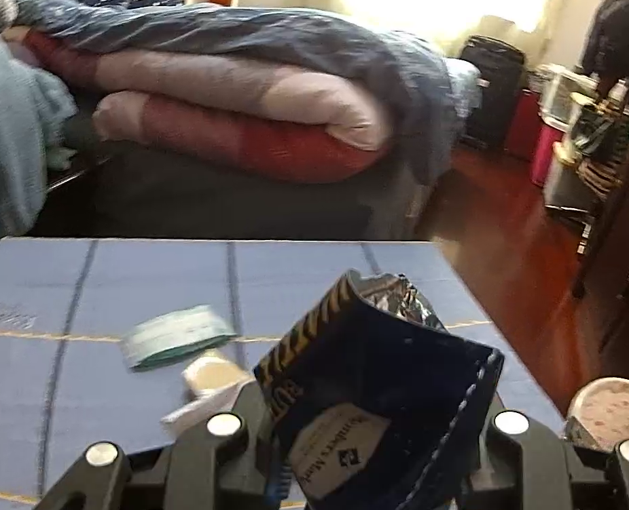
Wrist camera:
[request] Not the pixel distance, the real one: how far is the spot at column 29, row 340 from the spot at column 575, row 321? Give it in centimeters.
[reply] 152.7 cm.
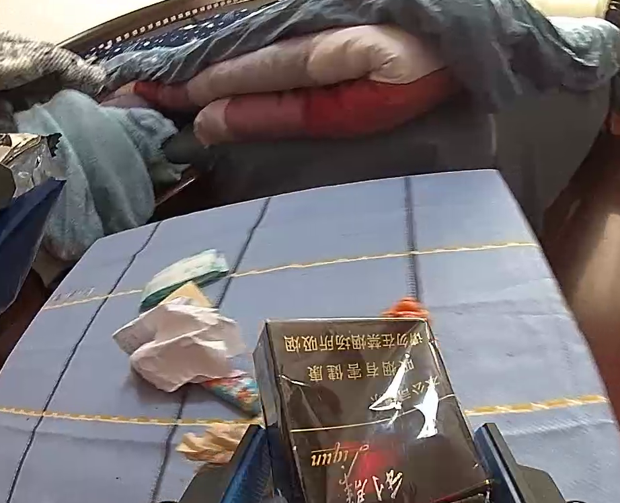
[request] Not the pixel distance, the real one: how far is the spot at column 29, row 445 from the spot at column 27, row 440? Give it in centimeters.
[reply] 0.8 cm.
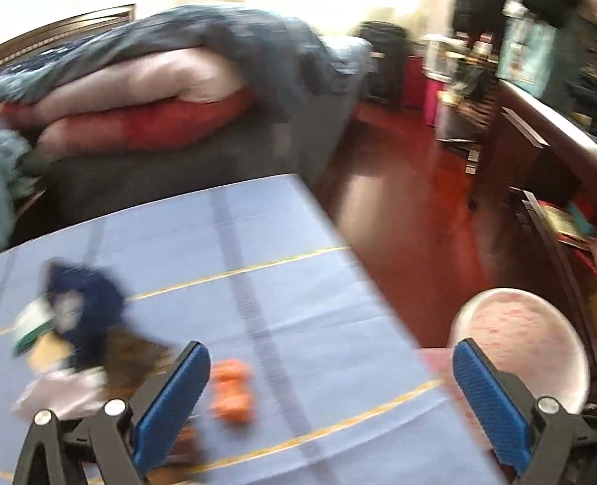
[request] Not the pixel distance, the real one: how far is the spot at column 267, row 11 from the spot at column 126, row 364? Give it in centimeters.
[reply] 50.1 cm.
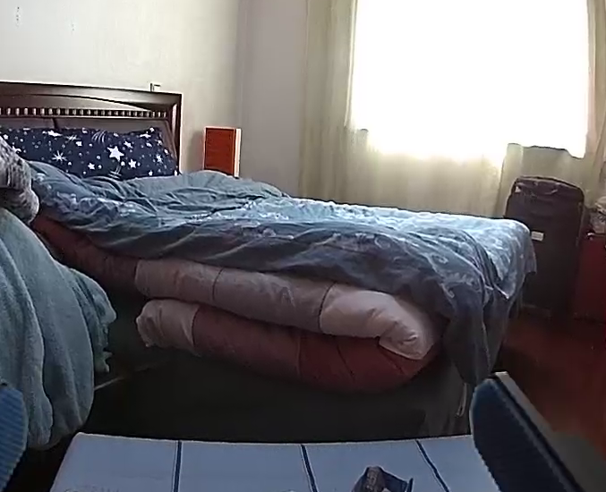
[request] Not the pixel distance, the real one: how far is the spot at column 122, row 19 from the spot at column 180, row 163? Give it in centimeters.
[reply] 102.7 cm.
